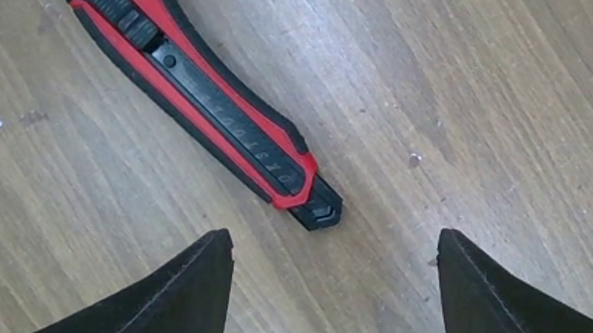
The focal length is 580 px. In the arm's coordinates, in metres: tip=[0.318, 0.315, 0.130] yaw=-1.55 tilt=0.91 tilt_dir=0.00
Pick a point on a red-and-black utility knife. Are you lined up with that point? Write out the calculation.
Red-and-black utility knife: pixel (124, 5)
Spot straight below the gripper: (338, 222)
Offset right in the image: about -0.087 m
Offset up in the image: about 0.093 m
Image right, in the arm's axes = (cos(yaw), sin(yaw)) = (cos(-1.55), sin(-1.55)) = (0.021, -1.000)
Image up, in the arm's axes = (-sin(yaw), cos(yaw)) = (1.000, 0.021)
Move = offset right * image right + offset up * image up = -0.087 * (0.021, -1.000) + 0.093 * (1.000, 0.021) = (0.091, 0.089) m
Goal = tip + move = (0.318, 0.315) + (0.091, 0.089) = (0.409, 0.404) m
Length of the move = sqrt(0.091^2 + 0.089^2) = 0.127 m
Lined up (within 0.02 m)? 0.127 >= 0.02, so no
